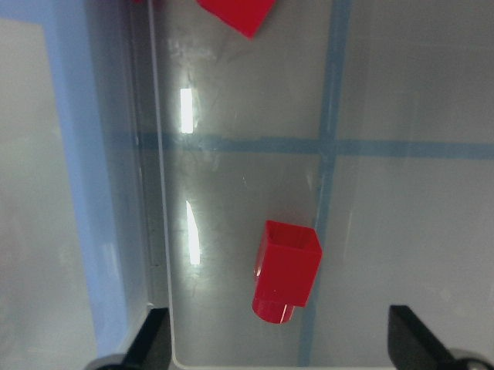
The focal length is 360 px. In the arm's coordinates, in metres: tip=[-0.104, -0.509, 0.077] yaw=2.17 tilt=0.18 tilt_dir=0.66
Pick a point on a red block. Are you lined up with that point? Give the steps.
Red block: pixel (287, 270)
Spot straight below the gripper: (271, 271)
Gap right in the picture ≈ 0.009 m
Gap up in the picture ≈ 0.001 m
Picture right, in the arm's axes = (cos(yaw), sin(yaw)) = (cos(2.17), sin(2.17)) = (-0.564, 0.826)
Picture up, in the arm's axes = (-sin(yaw), cos(yaw)) = (-0.826, -0.564)
Move = gap right × picture right + gap up × picture up = 0.009 × (-0.564, 0.826) + 0.001 × (-0.826, -0.564) = (-0.006, 0.007) m
Goal = tip + move = (-0.104, -0.509) + (-0.006, 0.007) = (-0.110, -0.502) m
Length of the move = √((-0.006)² + 0.007²) = 0.009 m
Lined up (within 0.02 m)? 0.009 < 0.02, so yes
